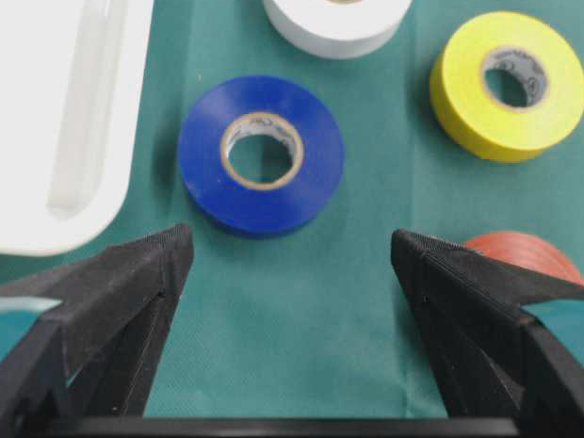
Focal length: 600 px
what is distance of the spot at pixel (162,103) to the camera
about 28.6 centimetres

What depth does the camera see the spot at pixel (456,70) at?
about 29.2 centimetres

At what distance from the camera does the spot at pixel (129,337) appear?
about 13.4 centimetres

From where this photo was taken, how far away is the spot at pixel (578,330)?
about 9.3 centimetres

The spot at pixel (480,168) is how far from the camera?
about 30.0 centimetres

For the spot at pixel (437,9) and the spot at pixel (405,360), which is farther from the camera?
the spot at pixel (437,9)

